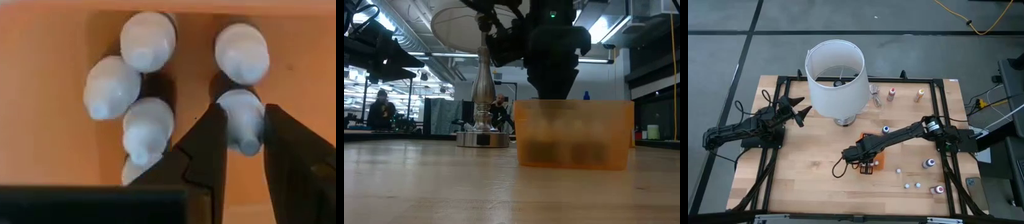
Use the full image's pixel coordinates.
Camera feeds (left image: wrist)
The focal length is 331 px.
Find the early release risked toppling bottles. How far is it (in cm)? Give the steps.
Position in the image: (131, 79)
Edge pixels: (89, 71), (129, 107)
Apparent span = sqrt((129 - 89)^2 + (107 - 71)^2) = 54 px
True span: about 1.7 cm
Depth = focal length * true span / apparent span = 331 * 1.7 / 54 = 10.4 cm
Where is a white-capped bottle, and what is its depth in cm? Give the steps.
Position in the image: (242, 117)
Edge pixels: (236, 89), (254, 155)
Apparent span = sqrt((254 - 236)^2 + (155 - 89)^2) = 68 px
True span: about 2.2 cm
Depth = focal length * true span / apparent span = 331 * 2.2 / 68 = 10.7 cm
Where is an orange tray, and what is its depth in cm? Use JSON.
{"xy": [20, 95], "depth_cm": 14.2}
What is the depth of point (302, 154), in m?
0.07
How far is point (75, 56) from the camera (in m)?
0.14
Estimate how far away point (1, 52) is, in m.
0.13
